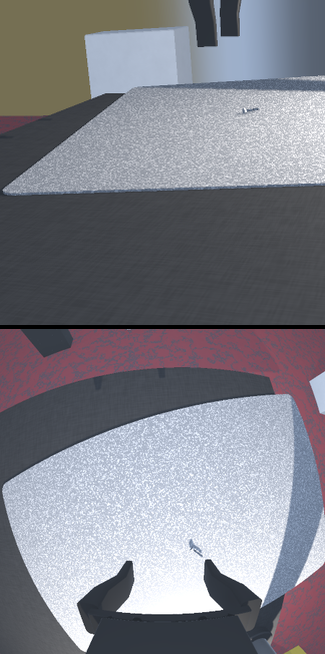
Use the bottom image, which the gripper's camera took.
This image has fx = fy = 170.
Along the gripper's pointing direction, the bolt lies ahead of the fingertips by nine centimetres.
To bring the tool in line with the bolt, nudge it right.
